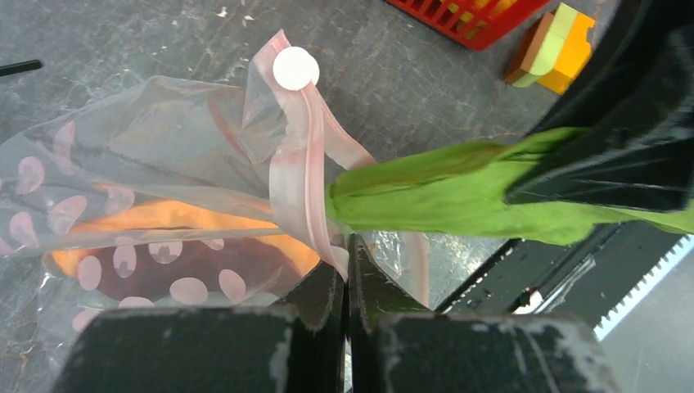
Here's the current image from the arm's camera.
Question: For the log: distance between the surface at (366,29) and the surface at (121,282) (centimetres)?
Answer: About 31.6 centimetres.

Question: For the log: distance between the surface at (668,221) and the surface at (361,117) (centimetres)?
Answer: About 24.2 centimetres.

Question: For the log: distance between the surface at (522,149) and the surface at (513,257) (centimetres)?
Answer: About 19.6 centimetres.

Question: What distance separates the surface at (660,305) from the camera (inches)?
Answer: About 13.8 inches.

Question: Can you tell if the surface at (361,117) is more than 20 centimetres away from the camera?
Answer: Yes.

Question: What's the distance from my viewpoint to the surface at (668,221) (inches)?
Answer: About 6.8 inches.

